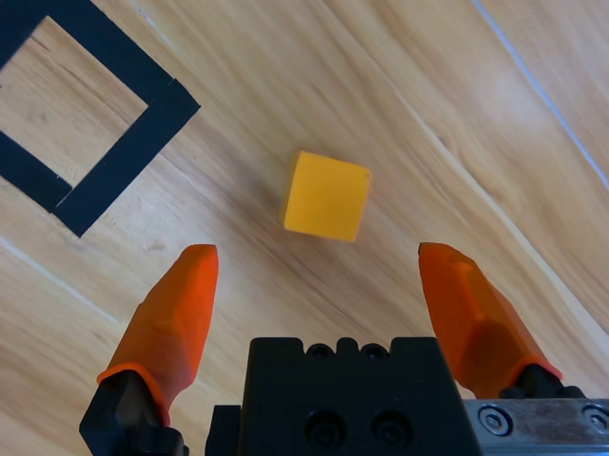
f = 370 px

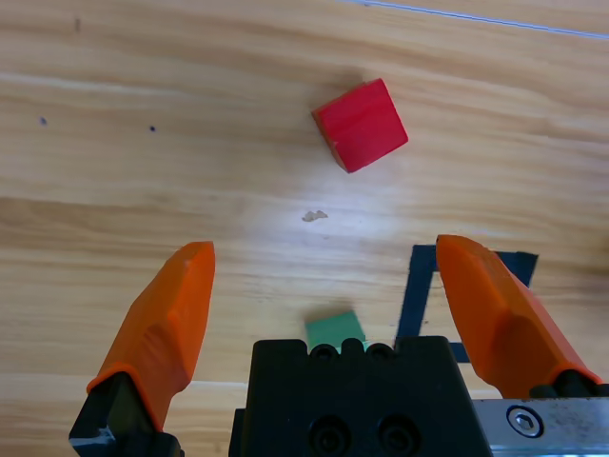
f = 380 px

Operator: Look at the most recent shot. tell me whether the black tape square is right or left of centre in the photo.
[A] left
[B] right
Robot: [B]
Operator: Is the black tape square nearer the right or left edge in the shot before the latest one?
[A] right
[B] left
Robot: [B]
